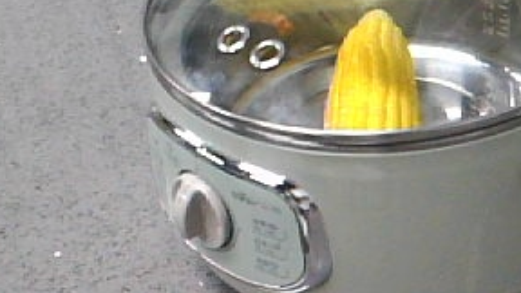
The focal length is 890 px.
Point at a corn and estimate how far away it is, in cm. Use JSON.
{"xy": [373, 96], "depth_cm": 45.4}
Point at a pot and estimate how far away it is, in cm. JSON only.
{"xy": [429, 223], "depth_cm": 38.2}
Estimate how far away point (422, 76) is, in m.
0.516
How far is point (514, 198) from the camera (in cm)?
38.4
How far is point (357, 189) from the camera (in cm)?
37.0
